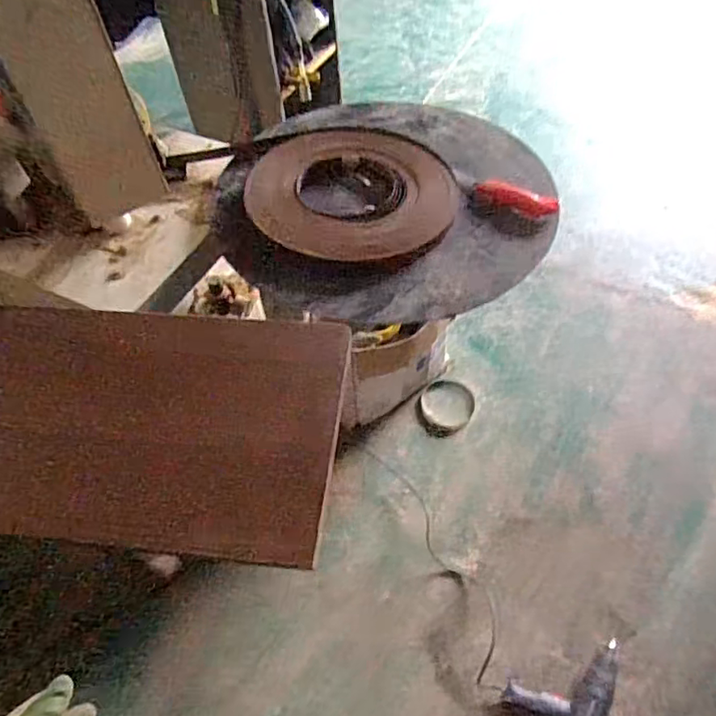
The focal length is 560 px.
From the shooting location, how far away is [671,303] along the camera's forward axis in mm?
1942

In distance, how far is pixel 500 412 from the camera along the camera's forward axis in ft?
5.467

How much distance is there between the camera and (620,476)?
152.2 centimetres

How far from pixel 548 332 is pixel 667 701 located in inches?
41.86

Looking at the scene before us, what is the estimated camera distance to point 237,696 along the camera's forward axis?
1.264 metres

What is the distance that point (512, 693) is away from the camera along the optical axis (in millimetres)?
1208

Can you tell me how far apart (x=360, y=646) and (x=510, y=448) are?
0.660m

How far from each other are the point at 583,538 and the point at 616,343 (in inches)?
26.46

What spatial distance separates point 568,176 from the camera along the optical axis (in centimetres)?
250.0

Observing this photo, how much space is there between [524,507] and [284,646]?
2.311 ft

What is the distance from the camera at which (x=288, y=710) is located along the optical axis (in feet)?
4.124

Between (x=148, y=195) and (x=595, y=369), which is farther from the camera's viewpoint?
(x=595, y=369)

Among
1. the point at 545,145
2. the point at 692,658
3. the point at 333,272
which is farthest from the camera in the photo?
the point at 545,145

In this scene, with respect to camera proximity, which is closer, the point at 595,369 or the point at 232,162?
the point at 232,162

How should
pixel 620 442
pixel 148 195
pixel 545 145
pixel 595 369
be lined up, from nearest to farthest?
pixel 148 195
pixel 620 442
pixel 595 369
pixel 545 145

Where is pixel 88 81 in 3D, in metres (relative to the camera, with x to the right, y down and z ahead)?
(-0.305, -0.313, 0.640)

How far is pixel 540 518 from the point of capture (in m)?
1.503

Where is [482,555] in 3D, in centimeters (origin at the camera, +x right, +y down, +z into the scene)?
(31.5, 49.9, 142.7)

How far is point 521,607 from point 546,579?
10.3 centimetres

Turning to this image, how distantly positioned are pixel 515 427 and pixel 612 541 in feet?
1.257

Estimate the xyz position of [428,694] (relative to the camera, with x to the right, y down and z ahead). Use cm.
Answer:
(15.6, 74.1, 124.4)

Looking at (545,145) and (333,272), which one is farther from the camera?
(545,145)

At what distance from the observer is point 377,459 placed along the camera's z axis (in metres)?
1.577
